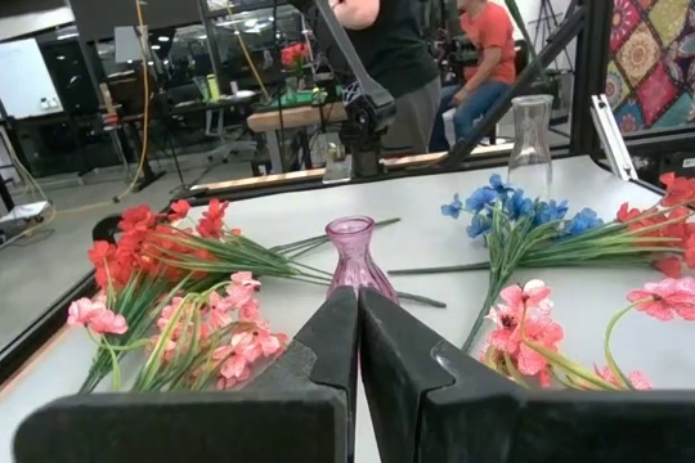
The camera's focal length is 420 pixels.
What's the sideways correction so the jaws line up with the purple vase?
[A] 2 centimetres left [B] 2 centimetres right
B
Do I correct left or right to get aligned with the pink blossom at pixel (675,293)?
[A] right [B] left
A
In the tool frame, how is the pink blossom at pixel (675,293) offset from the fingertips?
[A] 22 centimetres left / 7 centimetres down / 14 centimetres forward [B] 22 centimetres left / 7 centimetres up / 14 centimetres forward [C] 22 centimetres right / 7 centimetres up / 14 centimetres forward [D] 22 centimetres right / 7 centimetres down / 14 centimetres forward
D
